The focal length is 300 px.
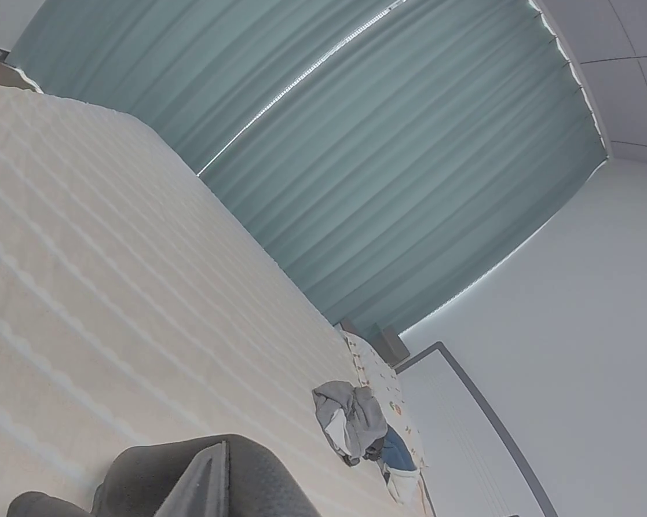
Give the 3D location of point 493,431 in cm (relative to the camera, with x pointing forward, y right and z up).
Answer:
(117.6, 79.6, -71.2)

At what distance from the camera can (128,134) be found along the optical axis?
90.6cm

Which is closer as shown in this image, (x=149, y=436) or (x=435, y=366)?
(x=149, y=436)

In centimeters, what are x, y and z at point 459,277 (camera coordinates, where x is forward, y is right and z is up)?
(208.9, 94.3, -11.3)

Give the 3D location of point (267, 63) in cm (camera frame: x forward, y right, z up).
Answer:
(149.4, -23.9, 106.6)

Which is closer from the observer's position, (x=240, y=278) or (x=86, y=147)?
(x=86, y=147)

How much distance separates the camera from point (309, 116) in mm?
1619

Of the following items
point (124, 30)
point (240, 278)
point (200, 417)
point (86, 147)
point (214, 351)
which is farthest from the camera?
point (124, 30)

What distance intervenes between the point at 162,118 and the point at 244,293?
128.9 centimetres

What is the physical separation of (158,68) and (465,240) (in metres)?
2.123

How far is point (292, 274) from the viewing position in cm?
188.7

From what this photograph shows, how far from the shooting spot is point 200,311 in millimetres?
549

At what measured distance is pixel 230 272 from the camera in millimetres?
853

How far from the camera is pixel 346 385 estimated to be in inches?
32.70

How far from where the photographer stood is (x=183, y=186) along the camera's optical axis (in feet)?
3.420

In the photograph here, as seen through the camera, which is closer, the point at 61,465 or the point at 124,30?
the point at 61,465

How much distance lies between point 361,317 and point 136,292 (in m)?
1.793

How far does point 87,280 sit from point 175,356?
6.86 inches

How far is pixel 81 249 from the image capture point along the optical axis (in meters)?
0.353

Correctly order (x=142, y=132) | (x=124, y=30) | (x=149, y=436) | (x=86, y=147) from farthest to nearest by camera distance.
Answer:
1. (x=124, y=30)
2. (x=142, y=132)
3. (x=86, y=147)
4. (x=149, y=436)

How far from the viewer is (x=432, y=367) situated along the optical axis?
168.7 cm

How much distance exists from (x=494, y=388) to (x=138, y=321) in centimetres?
159.7

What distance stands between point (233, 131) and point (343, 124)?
605 millimetres
